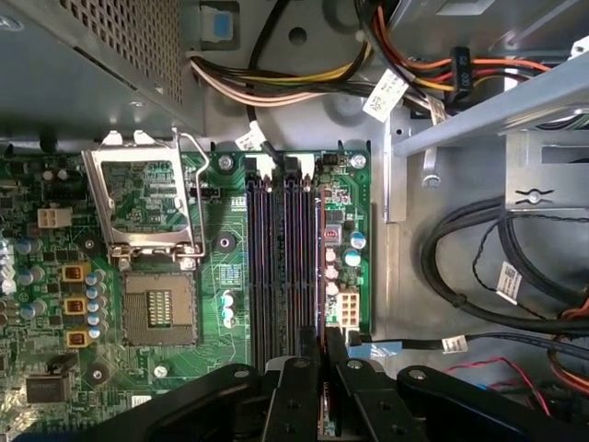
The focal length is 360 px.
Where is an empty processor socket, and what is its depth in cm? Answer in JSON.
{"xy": [158, 313], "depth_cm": 20.3}
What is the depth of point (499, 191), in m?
0.214
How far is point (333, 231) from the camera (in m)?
0.195
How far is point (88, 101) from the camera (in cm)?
12.4
